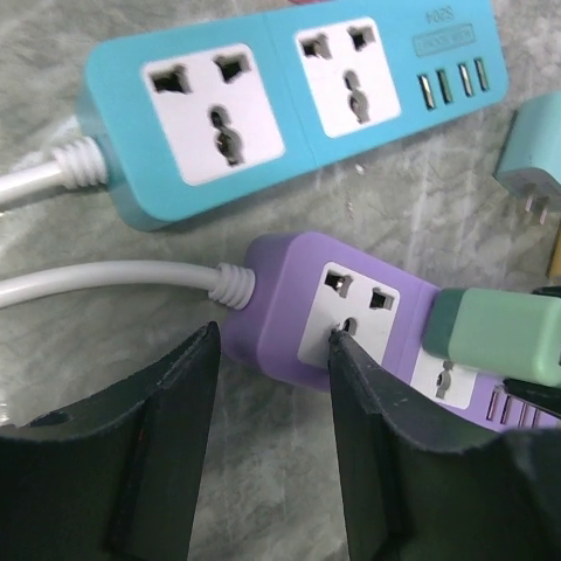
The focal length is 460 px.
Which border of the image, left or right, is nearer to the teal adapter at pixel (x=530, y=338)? Right
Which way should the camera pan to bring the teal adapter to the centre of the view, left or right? Right
